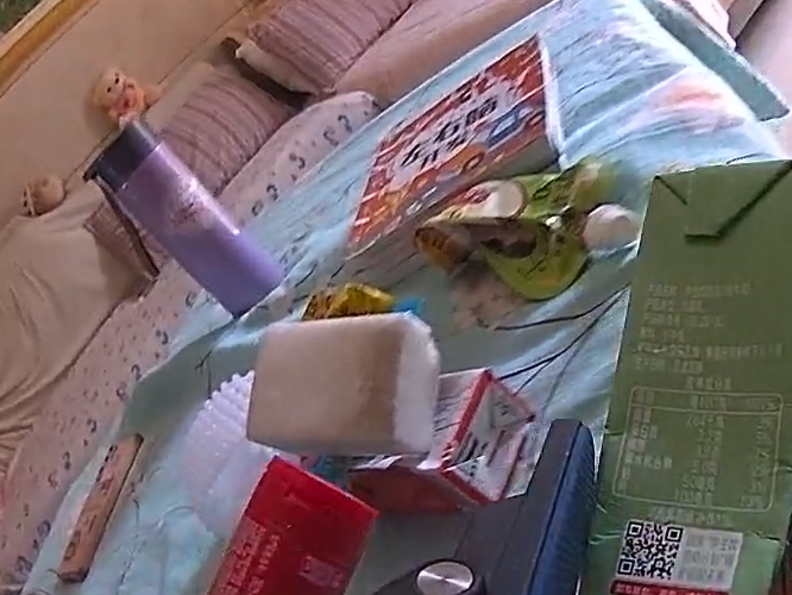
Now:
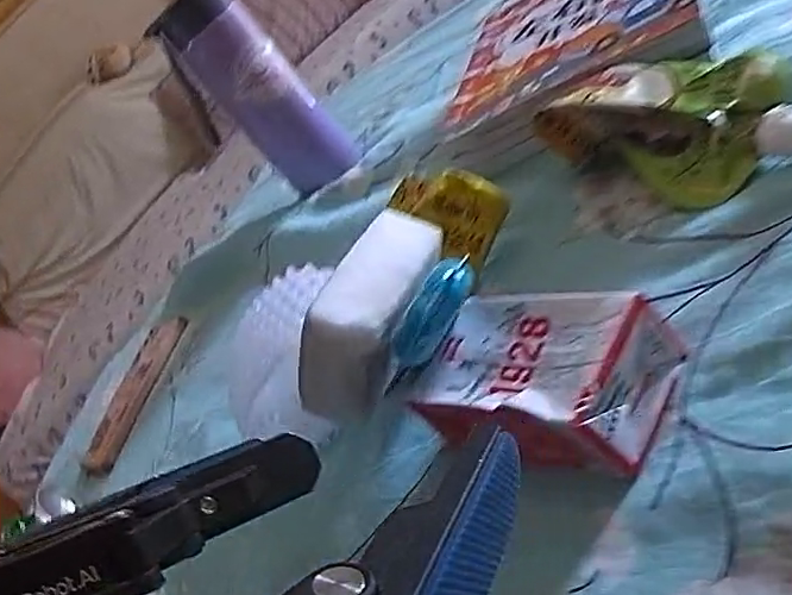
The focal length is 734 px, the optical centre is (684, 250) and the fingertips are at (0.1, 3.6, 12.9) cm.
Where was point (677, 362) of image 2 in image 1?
[525, 421]
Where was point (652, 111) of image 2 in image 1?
[504, 221]
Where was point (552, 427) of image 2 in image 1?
[431, 478]
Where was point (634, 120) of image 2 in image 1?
[492, 230]
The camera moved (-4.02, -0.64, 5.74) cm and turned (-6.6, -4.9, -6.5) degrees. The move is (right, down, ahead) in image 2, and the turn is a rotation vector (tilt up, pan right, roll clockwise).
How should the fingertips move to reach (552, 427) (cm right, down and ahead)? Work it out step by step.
Same point in image 1: (431, 478)
Lens distortion: too large to triangulate
Depth ≈ 19.9 cm
Right of the camera ≈ -3.7 cm
Down from the camera ≈ 5.0 cm
From the fingertips = (right, down, depth) − fingertips = (-3.7, 5.0, 19.9) − (0.1, 3.6, 12.9) = (-3.8, 1.4, 7.0) cm
If I closed now, would that point be between the fingertips? no
